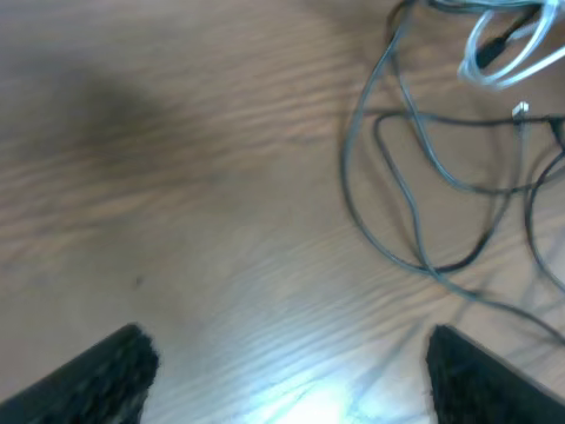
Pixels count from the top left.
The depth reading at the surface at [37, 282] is 0.279 m.
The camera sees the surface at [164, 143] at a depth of 0.317 m.
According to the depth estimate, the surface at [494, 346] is 0.339 m from the camera.
